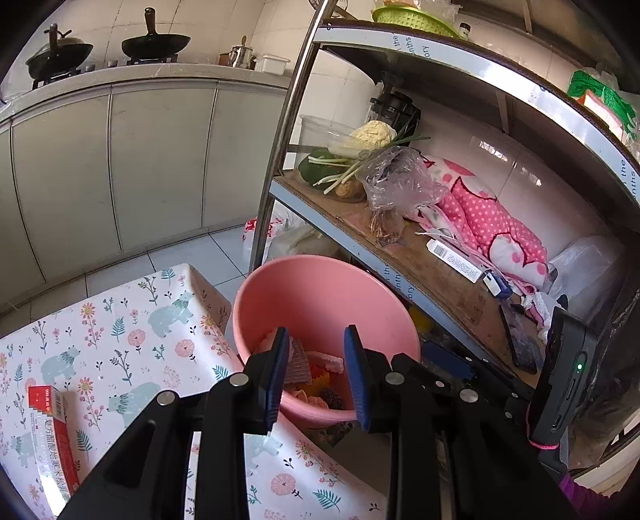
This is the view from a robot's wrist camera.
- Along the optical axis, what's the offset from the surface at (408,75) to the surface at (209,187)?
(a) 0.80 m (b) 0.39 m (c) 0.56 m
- b
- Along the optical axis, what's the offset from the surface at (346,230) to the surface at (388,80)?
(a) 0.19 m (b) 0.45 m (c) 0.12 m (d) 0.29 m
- c
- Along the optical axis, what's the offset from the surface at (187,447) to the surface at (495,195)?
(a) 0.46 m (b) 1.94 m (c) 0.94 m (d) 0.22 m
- a
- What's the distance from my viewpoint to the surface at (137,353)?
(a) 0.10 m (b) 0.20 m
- b
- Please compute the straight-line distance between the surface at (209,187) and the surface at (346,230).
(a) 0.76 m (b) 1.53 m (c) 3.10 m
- a
